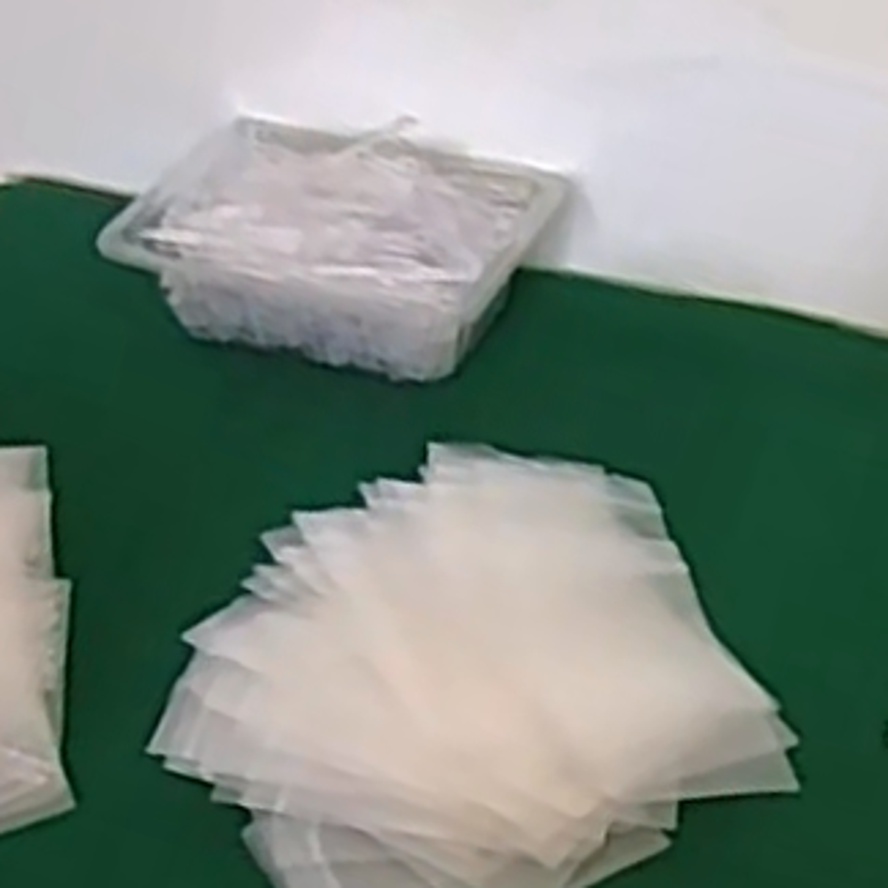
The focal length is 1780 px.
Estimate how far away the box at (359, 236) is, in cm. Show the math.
Edges: (130, 202), (510, 284)
Real span ≈ 17.7 cm
Apparent span = √((510 − 130)² + (284 − 202)²) = 389 px
Depth = focal length × real span / apparent span = 1780 × 17.7 / 389 = 81.0 cm
